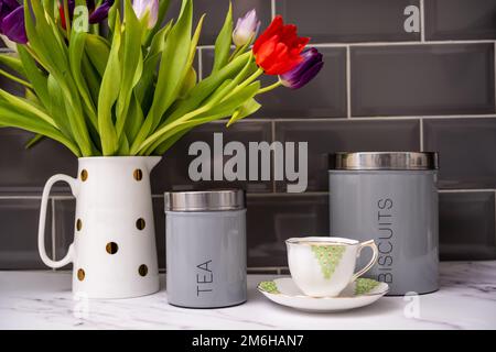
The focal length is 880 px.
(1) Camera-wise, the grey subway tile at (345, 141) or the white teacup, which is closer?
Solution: The white teacup
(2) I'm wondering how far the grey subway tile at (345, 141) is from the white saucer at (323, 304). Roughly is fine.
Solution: 36 centimetres
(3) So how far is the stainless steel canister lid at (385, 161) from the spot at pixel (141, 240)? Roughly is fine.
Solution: 32 centimetres
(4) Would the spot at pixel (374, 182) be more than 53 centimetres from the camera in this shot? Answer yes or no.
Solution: Yes
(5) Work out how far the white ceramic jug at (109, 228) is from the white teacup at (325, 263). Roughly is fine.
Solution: 27 centimetres
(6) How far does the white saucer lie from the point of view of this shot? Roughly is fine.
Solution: 99 centimetres
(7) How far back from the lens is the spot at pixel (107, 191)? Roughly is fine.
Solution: 108 centimetres
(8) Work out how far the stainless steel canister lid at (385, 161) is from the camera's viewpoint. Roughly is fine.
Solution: 107 centimetres
